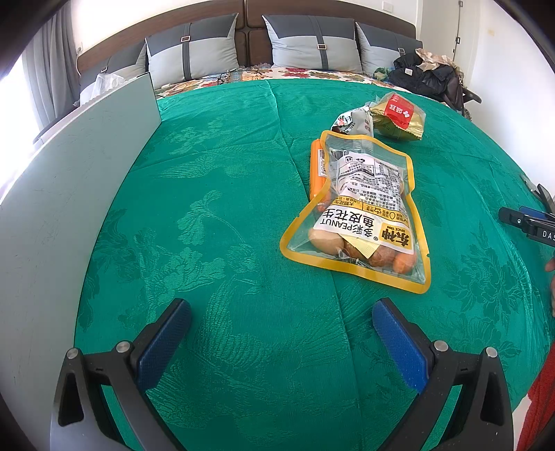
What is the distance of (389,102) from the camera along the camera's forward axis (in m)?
0.195

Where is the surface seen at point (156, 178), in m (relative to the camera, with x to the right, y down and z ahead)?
(-0.126, -0.061, 0.187)

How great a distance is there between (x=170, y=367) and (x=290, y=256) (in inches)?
3.72

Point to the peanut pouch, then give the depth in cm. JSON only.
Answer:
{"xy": [360, 215], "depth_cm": 12.1}

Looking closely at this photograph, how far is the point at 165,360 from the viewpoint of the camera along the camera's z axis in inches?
2.90

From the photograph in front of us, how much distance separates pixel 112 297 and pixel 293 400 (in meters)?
0.133

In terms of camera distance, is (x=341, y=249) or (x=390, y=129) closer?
(x=341, y=249)

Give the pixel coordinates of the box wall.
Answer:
[69, 194]

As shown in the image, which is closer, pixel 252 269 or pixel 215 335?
pixel 215 335

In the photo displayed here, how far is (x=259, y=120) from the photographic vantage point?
0.258 meters

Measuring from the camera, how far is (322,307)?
0.365 ft

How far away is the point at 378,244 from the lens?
0.113 meters

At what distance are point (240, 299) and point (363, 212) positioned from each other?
0.290ft

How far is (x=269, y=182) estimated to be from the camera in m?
0.176

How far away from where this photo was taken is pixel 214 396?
8.2 centimetres

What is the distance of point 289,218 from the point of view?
0.151 meters

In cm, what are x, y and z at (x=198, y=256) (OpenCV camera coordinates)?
(-5.3, 1.2, 13.3)

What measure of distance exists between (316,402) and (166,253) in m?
0.131

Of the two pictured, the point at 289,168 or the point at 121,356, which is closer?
the point at 121,356
